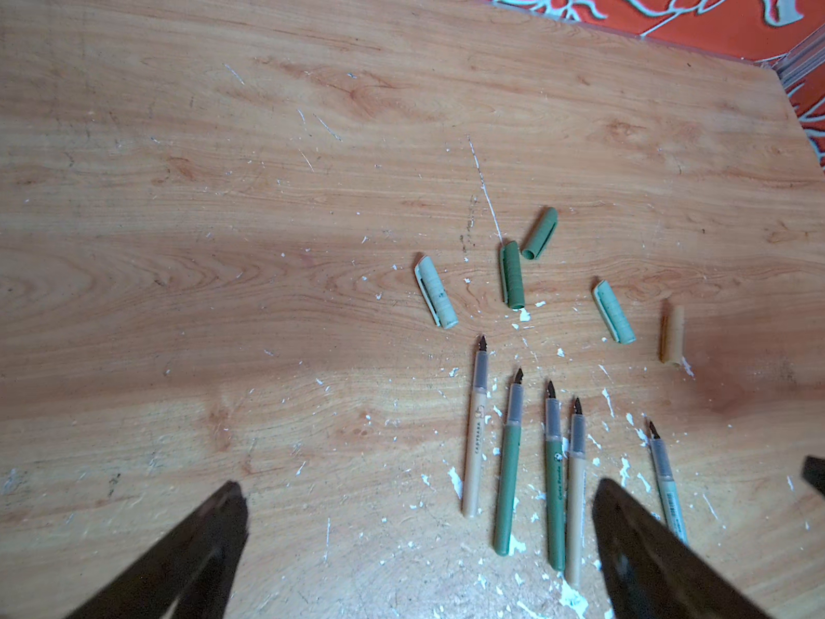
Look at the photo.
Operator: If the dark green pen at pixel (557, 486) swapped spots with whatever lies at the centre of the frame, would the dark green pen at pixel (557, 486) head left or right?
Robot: Left.
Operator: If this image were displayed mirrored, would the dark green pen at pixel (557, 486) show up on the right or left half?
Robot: Left.
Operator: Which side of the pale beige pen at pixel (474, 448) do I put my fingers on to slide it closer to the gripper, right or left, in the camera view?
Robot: Right.
